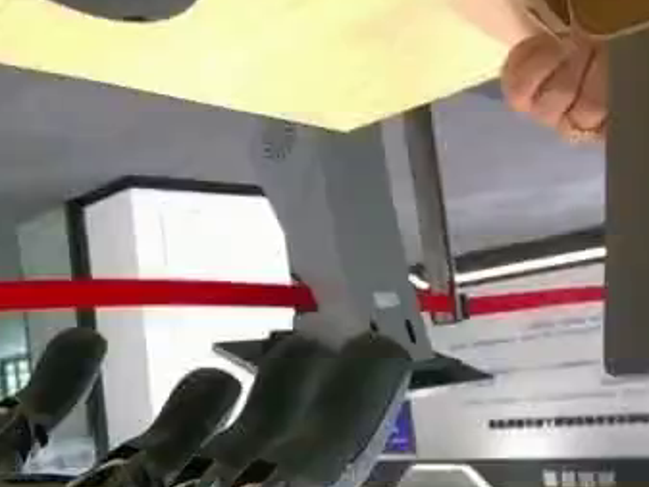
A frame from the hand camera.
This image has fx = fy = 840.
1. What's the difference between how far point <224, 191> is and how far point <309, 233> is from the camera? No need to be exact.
2.3 metres.
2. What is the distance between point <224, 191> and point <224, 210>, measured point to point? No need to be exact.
0.1 metres.
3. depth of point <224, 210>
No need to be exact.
3.8 metres.
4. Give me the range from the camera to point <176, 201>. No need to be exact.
3.7 metres.
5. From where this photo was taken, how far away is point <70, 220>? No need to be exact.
3.7 metres.
